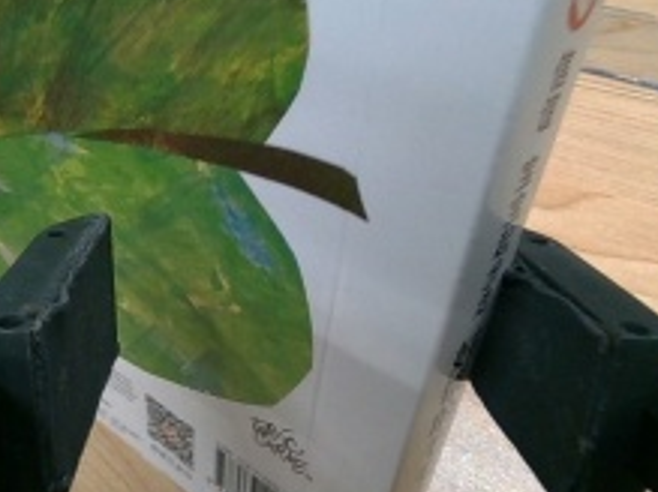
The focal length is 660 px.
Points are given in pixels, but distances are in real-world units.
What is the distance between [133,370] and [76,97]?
60 mm

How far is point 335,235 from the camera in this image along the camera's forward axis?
0.247ft

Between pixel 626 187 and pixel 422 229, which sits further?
pixel 626 187

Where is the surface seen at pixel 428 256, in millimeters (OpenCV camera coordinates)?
(10, 1, 71)

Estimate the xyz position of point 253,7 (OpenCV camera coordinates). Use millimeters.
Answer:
(-8, -26, 70)

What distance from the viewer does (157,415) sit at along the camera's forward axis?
0.424 feet

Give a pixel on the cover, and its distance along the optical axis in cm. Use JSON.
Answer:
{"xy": [274, 289], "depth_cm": 8.4}

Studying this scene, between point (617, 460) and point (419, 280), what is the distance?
30 mm

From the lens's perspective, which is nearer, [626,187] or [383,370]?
[383,370]

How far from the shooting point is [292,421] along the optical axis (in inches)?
3.64

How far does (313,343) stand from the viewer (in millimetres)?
84

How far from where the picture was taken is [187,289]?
0.09 meters

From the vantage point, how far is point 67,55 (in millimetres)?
88

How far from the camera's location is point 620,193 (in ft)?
0.69

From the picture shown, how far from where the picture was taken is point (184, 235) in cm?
8.9

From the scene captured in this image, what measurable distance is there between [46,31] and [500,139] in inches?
2.55
